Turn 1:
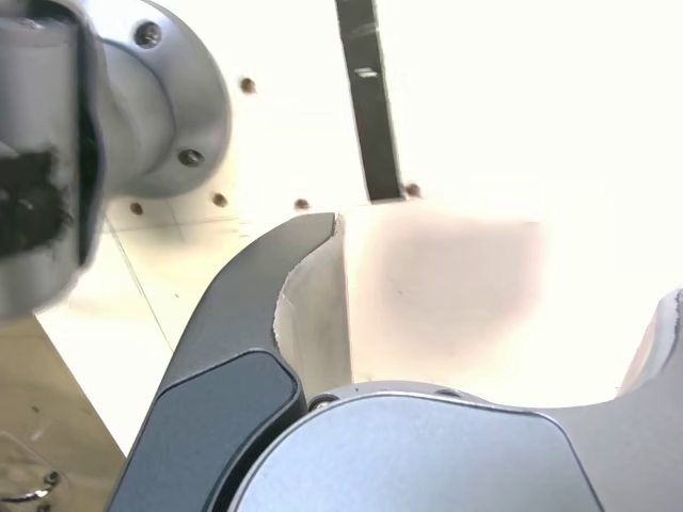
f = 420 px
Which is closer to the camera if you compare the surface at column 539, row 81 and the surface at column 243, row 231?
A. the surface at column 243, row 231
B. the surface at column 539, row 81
B

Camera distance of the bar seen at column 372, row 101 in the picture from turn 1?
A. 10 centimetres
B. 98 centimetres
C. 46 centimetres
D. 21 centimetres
D

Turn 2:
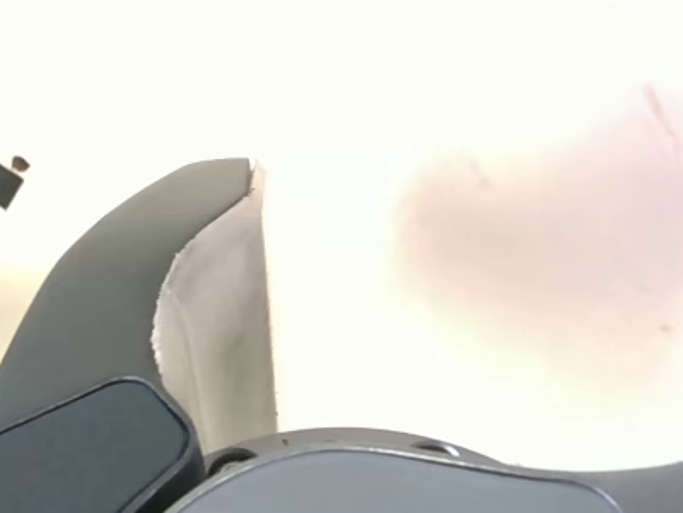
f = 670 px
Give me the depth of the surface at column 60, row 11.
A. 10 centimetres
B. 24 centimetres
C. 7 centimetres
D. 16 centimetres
B

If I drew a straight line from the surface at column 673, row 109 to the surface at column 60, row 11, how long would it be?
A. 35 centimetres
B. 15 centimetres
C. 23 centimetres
C

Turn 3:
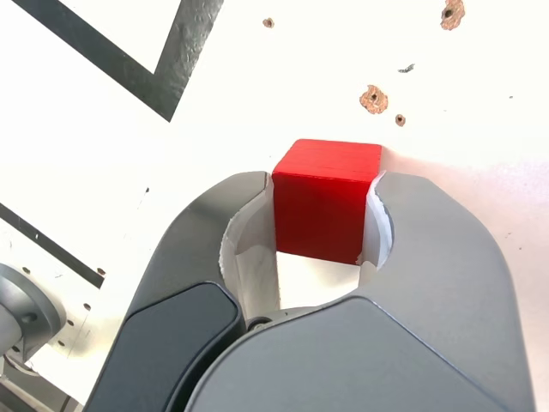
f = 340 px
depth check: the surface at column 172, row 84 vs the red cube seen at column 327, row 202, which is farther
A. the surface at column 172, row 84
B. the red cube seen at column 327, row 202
A

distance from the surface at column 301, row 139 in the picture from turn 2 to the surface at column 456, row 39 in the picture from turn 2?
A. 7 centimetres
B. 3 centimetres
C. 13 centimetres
A

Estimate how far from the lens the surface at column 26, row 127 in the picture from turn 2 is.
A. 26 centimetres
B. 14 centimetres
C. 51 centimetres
A

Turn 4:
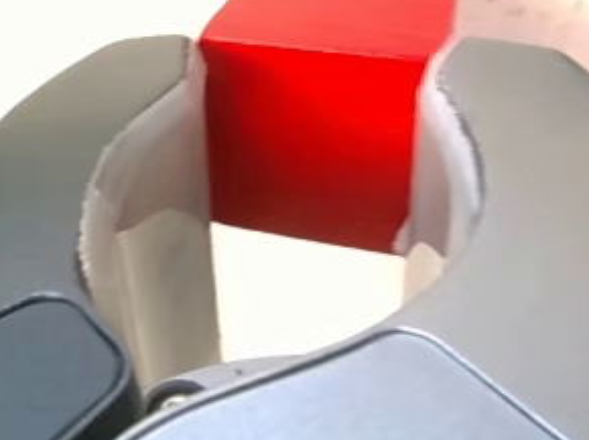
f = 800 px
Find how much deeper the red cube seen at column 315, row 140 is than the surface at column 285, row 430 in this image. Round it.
6 centimetres

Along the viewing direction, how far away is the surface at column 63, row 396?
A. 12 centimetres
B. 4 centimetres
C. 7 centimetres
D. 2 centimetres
C

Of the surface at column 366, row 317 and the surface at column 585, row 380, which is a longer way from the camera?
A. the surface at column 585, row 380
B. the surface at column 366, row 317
B

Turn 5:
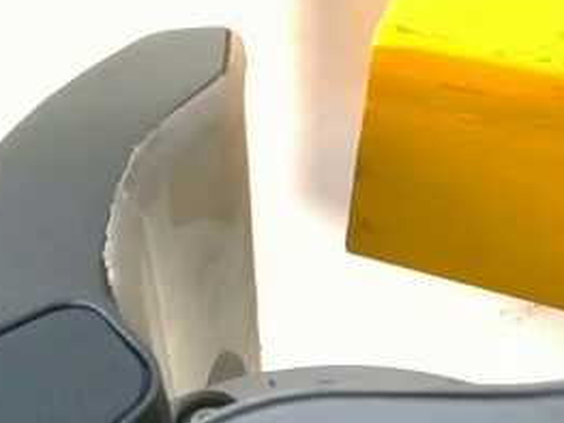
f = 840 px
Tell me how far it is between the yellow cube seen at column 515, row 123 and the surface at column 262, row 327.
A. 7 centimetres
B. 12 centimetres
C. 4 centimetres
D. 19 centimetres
B

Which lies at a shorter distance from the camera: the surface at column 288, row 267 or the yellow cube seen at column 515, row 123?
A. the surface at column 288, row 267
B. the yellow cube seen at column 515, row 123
B

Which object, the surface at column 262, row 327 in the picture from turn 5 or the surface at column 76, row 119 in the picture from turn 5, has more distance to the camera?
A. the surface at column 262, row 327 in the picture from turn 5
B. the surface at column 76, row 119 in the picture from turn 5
A

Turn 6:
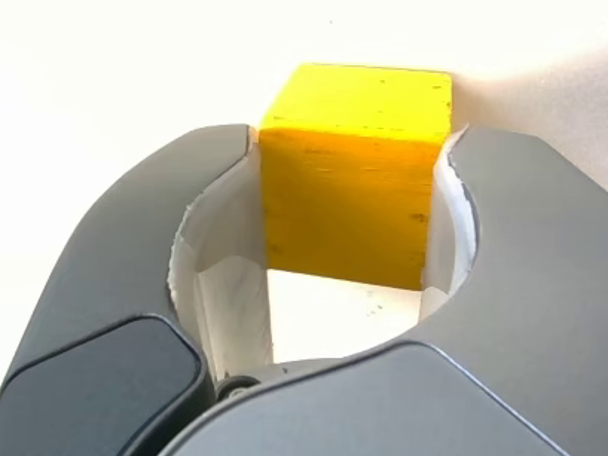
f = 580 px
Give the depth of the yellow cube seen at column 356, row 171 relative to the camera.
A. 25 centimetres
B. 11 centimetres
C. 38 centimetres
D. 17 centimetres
B

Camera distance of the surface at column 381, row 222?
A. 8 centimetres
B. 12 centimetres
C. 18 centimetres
B

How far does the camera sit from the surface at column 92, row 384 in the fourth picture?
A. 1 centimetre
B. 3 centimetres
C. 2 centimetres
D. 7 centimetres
D

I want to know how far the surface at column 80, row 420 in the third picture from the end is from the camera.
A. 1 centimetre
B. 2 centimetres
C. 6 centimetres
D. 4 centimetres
C

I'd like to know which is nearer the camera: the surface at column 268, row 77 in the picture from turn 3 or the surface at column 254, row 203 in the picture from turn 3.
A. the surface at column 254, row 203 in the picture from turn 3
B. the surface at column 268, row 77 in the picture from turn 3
A

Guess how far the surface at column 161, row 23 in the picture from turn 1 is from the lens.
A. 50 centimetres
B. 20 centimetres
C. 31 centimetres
B

